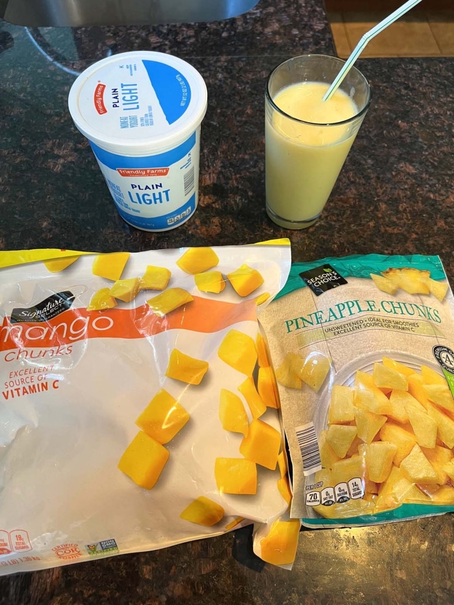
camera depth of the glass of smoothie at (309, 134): 463 mm.
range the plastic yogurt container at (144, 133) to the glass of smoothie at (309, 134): 133 mm.
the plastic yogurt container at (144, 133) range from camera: 447 mm.
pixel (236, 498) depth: 412 mm.
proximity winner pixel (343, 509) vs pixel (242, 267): Pixel (343, 509).
